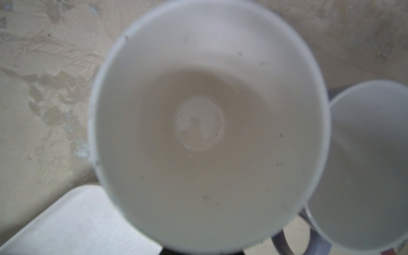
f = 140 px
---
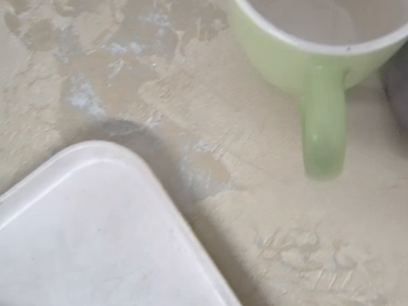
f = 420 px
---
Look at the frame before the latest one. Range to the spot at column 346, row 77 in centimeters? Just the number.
16.6
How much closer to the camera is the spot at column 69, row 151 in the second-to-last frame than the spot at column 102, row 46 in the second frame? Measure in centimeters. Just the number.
10.4
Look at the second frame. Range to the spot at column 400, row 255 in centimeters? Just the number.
21.3
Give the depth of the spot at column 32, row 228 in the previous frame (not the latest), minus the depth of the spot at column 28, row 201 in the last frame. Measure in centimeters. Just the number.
-10.1
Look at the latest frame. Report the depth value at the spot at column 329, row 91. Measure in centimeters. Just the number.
13.7
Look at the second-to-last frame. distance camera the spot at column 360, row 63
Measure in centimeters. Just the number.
16.6
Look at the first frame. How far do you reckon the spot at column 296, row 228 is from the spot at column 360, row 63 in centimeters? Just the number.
19.5
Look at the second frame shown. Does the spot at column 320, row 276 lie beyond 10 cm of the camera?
Yep
